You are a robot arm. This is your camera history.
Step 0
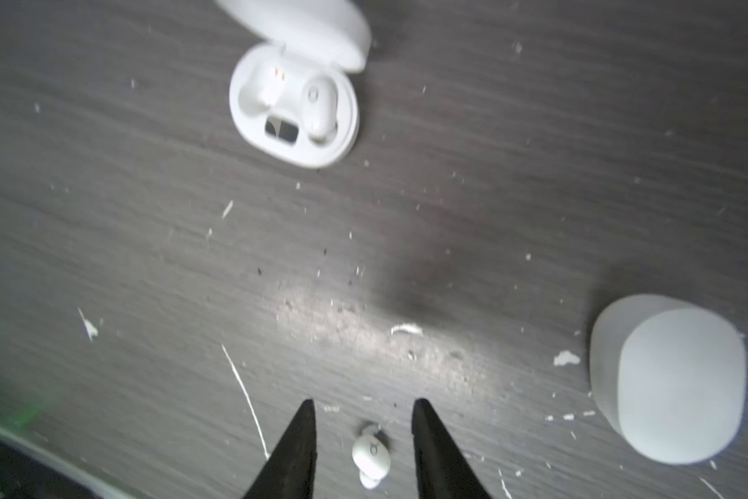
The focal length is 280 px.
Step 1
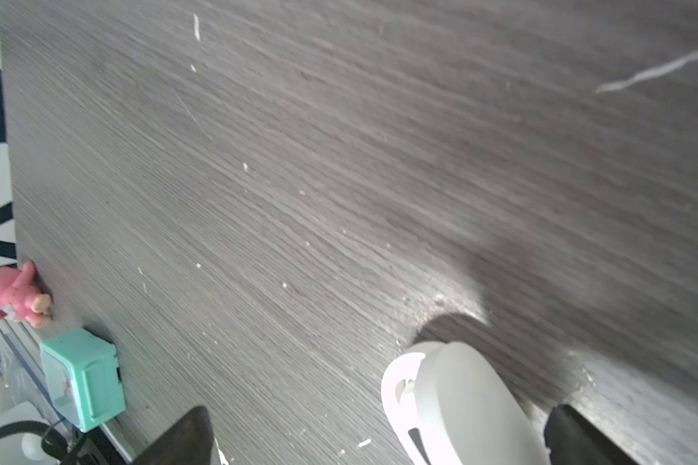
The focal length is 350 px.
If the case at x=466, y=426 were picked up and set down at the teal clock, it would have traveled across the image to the left.
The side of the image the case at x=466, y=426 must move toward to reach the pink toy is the left.
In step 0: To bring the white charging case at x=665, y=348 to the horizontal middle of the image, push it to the left.
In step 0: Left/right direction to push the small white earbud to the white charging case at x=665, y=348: right.
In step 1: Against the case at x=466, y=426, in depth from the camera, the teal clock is farther.
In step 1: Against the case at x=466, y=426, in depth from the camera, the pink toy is farther.
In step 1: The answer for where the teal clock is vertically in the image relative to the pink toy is down.
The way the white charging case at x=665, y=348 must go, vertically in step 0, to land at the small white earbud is up.
